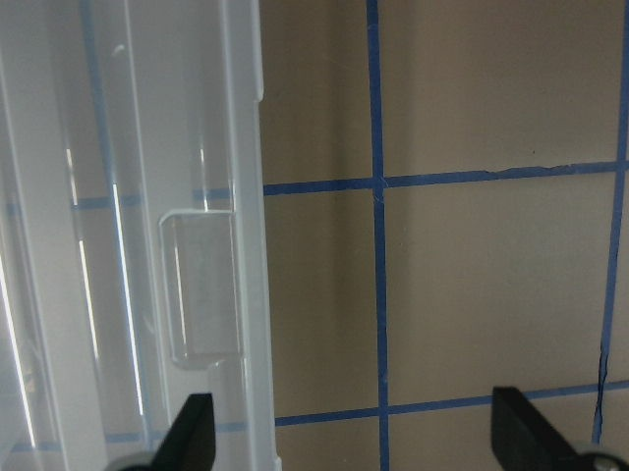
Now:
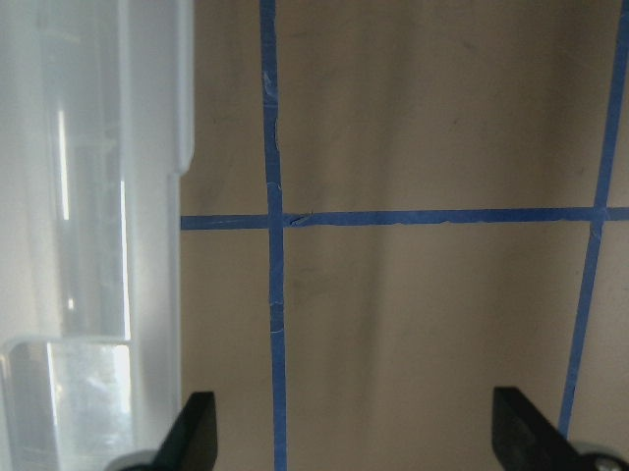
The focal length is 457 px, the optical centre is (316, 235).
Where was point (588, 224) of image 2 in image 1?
[371, 191]
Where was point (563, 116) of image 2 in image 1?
[335, 107]
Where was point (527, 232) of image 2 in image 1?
[322, 200]
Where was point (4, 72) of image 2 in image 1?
out of view
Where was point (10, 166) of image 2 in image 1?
out of view
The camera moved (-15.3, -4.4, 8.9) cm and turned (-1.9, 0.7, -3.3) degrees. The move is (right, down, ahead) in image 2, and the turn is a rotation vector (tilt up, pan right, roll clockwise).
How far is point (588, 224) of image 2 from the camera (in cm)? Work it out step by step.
In image 1: (371, 191)
Lens distortion: small
With the camera's turn undone = (371, 191) rotated by (1.9, -0.7, 3.3) degrees = (368, 179)
Shift in x = 368 - 588 = -220 px
Pixels from centre = 368 - 316 = 52 px
Depth = (focal length · move right - pixels from centre · move ahead) / shift = (457 · (-15.3) - 52 · 8.9) / (-220) = (-6992.1 - 462.8) / (-220) = -7454.9 / (-220) = 33.9 cm
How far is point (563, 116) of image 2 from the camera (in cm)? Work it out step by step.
In image 1: (335, 107)
Lens distortion: small
With the camera's turn undone = (335, 107) rotated by (1.9, -0.7, 3.3) degrees = (337, 92)
Shift in x = 337 - 563 = -226 px
Pixels from centre = 337 - 316 = 21 px
Depth = (focal length · move right - pixels from centre · move ahead) / shift = (457 · (-15.3) - 21 · 8.9) / (-226) = (-6992.1 - 186.9) / (-226) = -7179 / (-226) = 31.8 cm
